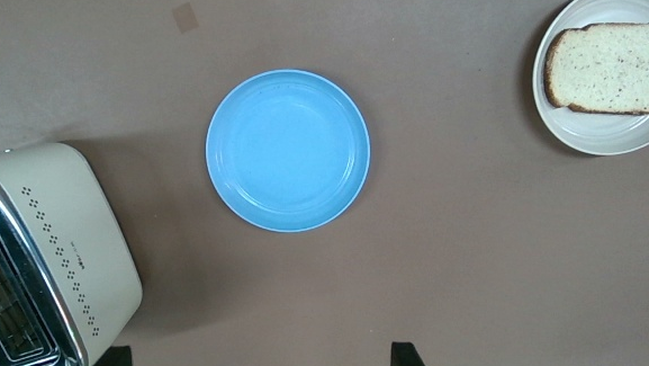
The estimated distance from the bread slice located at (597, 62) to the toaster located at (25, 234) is 64.0 cm.
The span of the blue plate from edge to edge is 19.9 cm.
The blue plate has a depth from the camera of 53.8 cm.
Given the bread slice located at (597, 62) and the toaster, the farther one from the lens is the bread slice.
